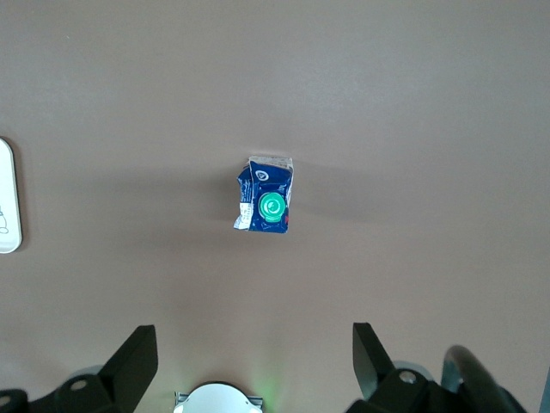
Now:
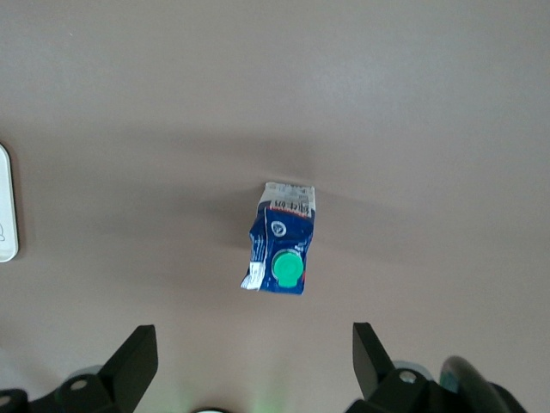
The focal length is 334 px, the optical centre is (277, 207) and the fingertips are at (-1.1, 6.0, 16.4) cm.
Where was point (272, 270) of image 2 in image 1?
[259, 209]
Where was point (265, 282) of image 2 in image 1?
[254, 223]
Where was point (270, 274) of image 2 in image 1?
[257, 214]
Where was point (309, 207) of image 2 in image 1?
[288, 165]
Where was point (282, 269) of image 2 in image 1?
[267, 207]
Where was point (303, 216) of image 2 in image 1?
[282, 168]
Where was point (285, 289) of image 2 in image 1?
[271, 227]
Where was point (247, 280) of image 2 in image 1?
[238, 219]
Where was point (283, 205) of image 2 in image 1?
[264, 163]
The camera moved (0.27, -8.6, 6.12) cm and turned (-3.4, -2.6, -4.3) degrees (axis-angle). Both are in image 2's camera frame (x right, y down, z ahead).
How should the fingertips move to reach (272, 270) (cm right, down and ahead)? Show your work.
Same point in image 1: (259, 209)
Lens distortion: small
Without the rotation = (259, 209) rotated by (3.4, 2.6, 4.3) degrees = (275, 188)
Parallax in y = 188 - 270 = -82 px
Pixels from centre = 188 - 207 = -19 px
Depth = (focal length * move down - pixels from centre * move ahead) / parallax = (334 * (-8.6) - (-19) * 6.12) / (-82) = (-2872.4 - (-116.28)) / (-82) = -2756.12 / (-82) = 33.6 cm
Right of the camera = (x - centre x) * depth / focal length = (272 - 277) * 33.6 / 334 = -0.5 cm
Down from the camera = (y - centre y) * depth / focal length = (270 - 207) * 33.6 / 334 = 6.3 cm
Offset = (right, down, depth) - fingertips = (-0.5, 6.3, 33.6) - (-1.1, 6.0, 16.4) = (0.6, 0.3, 17.2) cm
Would the fingertips close on that exact spot? no
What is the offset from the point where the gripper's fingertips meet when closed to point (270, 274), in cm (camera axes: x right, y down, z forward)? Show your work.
Same point in image 1: (257, 214)
Lens distortion: small
Without the rotation = (257, 214) rotated by (3.4, 2.6, 4.3) degrees = (272, 193)
Parallax in y = 193 - 274 = -81 px
Pixels from centre = 193 - 207 = -14 px
Depth = (focal length * move down - pixels from centre * move ahead) / parallax = (334 * (-8.6) - (-14) * 6.12) / (-81) = (-2872.4 - (-85.68)) / (-81) = -2786.72 / (-81) = 34.4 cm
Right of the camera = (x - centre x) * depth / focal length = (270 - 277) * 34.4 / 334 = -0.7 cm
Down from the camera = (y - centre y) * depth / focal length = (274 - 207) * 34.4 / 334 = 6.9 cm
Offset = (right, down, depth) - fingertips = (-0.7, 6.9, 34.4) - (-1.1, 6.0, 16.4) = (0.4, 0.9, 18.0) cm
Would the fingertips close on that exact spot? no
